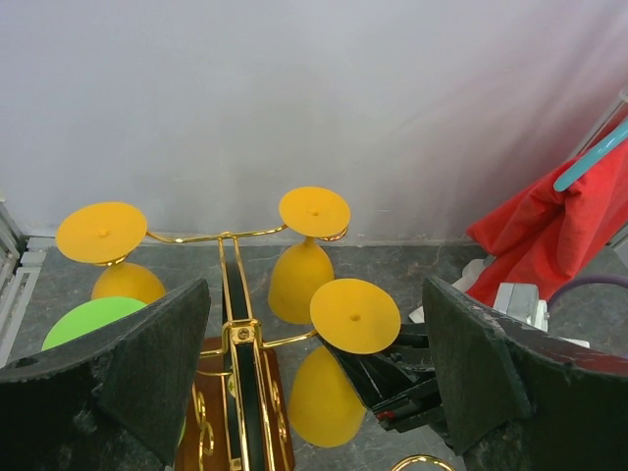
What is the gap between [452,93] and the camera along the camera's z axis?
494mm

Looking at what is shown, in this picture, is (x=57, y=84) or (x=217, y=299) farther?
(x=217, y=299)

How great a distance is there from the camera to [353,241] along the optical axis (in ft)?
2.33

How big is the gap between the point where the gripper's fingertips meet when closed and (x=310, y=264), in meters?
0.29

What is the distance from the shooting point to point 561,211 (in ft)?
1.29

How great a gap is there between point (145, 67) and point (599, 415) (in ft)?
1.61

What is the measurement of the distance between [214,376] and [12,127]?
1.334 ft

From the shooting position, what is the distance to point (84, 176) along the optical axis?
0.54 m

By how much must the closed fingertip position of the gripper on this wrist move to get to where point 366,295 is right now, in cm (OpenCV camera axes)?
(4.2, 3.3, 17.9)

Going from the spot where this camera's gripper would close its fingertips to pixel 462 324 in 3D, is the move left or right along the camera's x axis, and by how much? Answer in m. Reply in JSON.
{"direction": "right", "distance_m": 0.042}

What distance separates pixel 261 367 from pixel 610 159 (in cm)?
35.8

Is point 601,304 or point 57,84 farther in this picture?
point 601,304

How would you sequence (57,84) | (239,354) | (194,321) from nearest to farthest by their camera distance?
(194,321), (239,354), (57,84)

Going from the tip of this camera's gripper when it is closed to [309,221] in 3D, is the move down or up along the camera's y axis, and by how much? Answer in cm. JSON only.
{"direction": "up", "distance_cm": 3.3}

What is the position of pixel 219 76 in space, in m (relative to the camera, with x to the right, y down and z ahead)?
(-0.117, -0.185, 0.444)

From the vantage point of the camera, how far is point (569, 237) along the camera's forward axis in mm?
383

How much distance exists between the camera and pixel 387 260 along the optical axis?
27.61 inches

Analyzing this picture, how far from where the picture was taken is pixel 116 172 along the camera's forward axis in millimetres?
538

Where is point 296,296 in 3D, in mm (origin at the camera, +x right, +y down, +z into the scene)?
(-27, 73, 452)

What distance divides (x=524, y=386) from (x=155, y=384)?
0.09 metres

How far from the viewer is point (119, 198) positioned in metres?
0.58

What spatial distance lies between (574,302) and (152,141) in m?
0.78

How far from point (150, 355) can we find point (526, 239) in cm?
47.8

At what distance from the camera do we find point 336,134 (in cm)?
52.3

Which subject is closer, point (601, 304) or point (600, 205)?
point (600, 205)

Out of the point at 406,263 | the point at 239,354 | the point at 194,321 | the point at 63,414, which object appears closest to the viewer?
the point at 63,414

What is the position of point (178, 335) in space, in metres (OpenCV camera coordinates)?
(-0.042, 0.030, 0.114)
